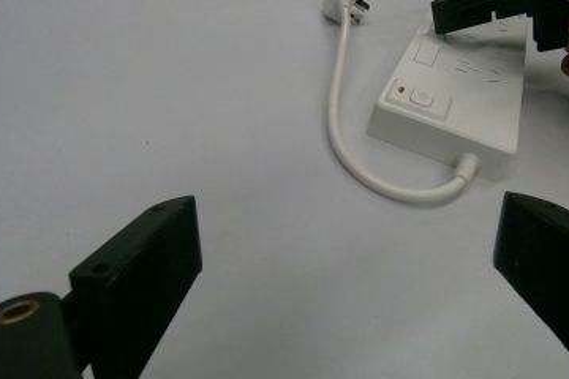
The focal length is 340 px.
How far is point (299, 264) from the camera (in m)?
0.164
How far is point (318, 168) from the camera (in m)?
0.203
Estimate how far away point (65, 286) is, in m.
0.146
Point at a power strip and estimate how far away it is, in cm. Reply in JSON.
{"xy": [448, 106], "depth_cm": 21.0}
